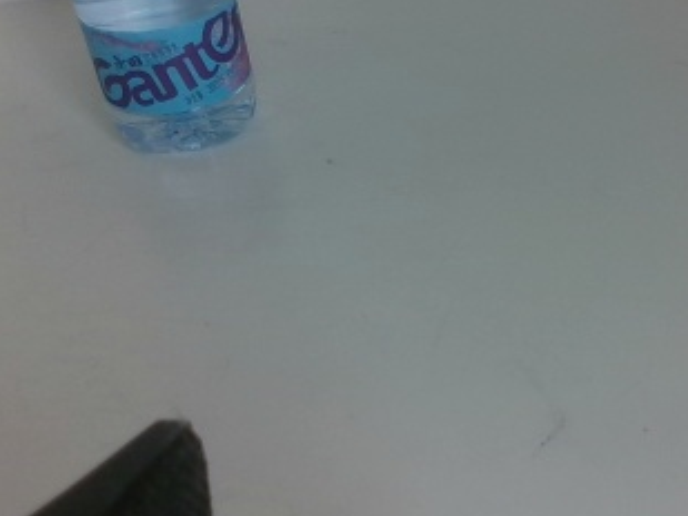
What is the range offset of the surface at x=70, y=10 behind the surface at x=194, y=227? About 21.5 cm.
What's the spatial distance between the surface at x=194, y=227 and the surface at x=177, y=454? About 31.5 cm.
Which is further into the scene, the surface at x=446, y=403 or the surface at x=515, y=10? The surface at x=515, y=10.
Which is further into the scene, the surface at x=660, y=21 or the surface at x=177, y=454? The surface at x=660, y=21.
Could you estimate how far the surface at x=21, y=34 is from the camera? About 61.2 cm.
